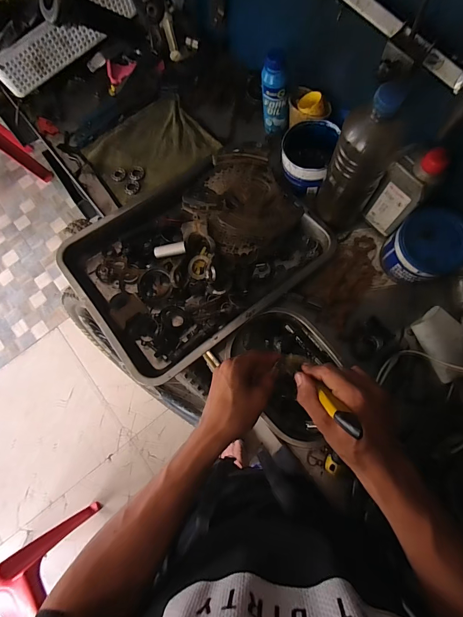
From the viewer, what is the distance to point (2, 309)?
4.932ft

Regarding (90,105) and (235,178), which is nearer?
(235,178)

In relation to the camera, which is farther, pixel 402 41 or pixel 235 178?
pixel 235 178

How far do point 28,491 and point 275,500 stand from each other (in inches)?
51.05

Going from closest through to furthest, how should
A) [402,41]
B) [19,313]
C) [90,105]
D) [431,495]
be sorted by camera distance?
1. [402,41]
2. [431,495]
3. [90,105]
4. [19,313]

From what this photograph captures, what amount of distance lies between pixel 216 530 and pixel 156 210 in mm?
499

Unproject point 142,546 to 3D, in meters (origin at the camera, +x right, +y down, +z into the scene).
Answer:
(-0.092, 0.246, 0.344)

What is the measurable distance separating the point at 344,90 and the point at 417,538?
613 millimetres

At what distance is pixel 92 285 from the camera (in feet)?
1.913

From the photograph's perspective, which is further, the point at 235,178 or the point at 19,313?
the point at 19,313

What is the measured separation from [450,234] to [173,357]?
0.451m

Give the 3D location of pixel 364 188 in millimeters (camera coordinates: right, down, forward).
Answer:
(187, -169, 470)

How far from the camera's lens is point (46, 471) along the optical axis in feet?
4.347

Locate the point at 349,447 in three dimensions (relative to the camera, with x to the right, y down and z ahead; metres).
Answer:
(0.126, 0.148, 0.353)

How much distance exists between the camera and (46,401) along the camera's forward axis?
1.402 metres

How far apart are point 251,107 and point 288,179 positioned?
0.686 ft

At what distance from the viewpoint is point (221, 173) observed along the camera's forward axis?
60.5 cm

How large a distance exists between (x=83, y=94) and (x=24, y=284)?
3.621 feet

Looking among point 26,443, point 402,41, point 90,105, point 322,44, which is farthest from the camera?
point 26,443

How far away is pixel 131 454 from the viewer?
1317 millimetres

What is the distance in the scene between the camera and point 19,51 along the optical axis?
0.589m

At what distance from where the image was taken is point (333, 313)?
1.854 ft

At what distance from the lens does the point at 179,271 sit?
553mm
